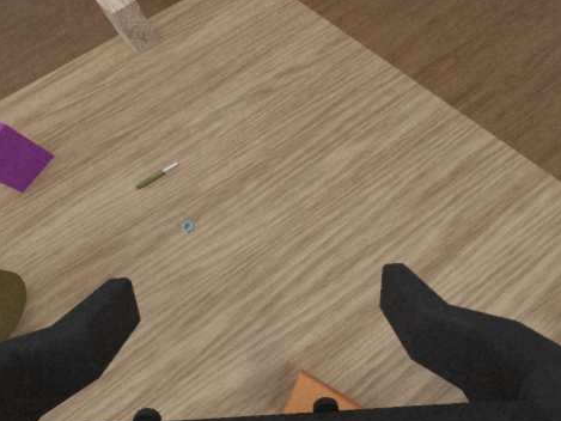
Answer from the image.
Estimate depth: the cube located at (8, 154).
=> 11.6 inches.
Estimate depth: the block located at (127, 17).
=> 14.2 inches.
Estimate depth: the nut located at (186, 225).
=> 10.3 inches.
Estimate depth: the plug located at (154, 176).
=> 11.4 inches.
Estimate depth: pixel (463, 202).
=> 9.1 inches.
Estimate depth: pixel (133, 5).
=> 14.1 inches.
